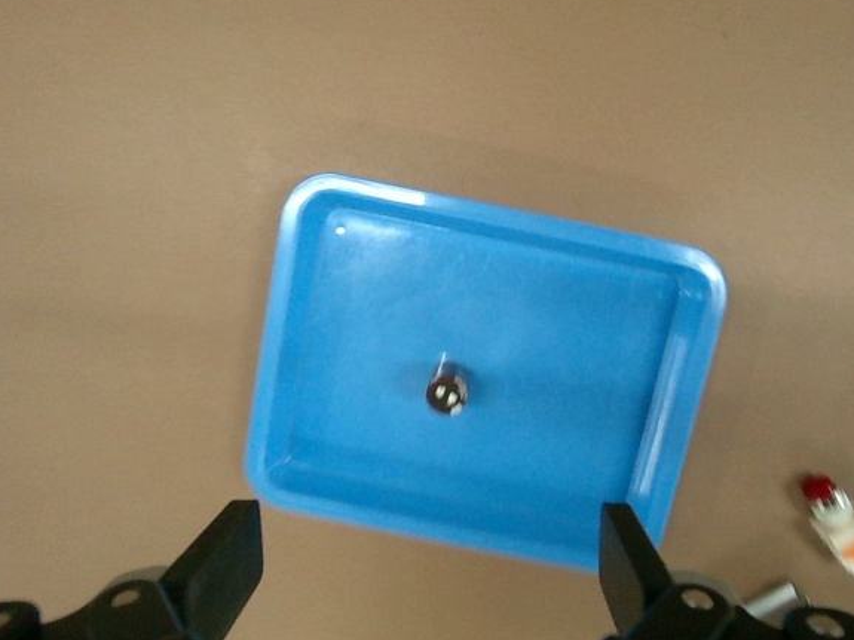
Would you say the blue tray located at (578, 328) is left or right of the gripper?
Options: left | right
right
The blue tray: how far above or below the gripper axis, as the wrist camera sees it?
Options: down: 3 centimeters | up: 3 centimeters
up: 3 centimeters
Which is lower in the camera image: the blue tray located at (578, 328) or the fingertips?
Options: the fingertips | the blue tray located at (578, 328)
the fingertips
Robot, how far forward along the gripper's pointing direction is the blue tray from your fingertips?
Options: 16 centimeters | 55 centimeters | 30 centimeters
30 centimeters
